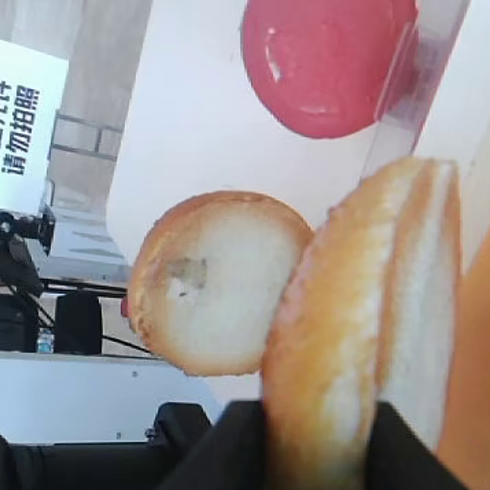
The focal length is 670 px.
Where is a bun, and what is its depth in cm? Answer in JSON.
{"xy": [217, 260], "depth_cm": 30.9}
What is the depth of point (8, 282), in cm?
114.6
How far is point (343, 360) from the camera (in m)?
0.10
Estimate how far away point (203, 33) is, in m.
0.52
